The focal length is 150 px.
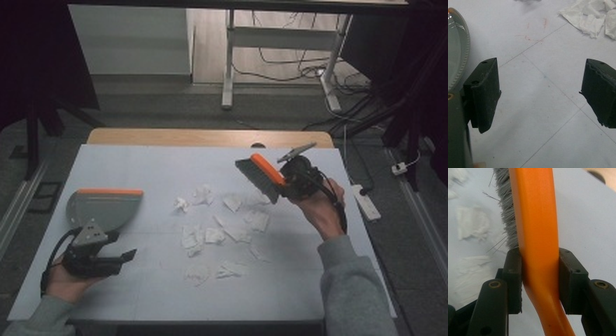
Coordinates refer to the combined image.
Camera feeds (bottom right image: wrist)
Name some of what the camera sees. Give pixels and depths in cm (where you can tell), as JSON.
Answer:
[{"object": "orange handle", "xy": [537, 238], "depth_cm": 8.6}, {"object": "grey bristles", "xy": [504, 206]}]

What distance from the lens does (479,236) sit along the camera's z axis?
206mm

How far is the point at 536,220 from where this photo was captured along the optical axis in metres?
0.084

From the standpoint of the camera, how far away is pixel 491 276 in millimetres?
190

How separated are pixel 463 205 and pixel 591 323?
0.222m

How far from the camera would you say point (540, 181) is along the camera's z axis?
0.080 m

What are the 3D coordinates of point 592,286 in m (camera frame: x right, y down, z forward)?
(0.028, 0.016, 0.071)

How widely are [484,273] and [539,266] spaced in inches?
4.67

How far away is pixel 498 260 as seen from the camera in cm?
20.3

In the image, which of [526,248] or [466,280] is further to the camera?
[466,280]

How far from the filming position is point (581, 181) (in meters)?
0.270

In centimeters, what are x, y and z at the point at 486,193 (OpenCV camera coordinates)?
(-7.1, -9.0, 23.1)

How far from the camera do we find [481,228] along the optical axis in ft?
0.677

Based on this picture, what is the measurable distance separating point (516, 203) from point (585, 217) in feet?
0.618

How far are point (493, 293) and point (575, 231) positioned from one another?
0.197m

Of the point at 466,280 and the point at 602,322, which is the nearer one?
the point at 602,322

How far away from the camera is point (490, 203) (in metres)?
0.228

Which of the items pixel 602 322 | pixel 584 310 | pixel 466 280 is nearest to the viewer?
pixel 602 322
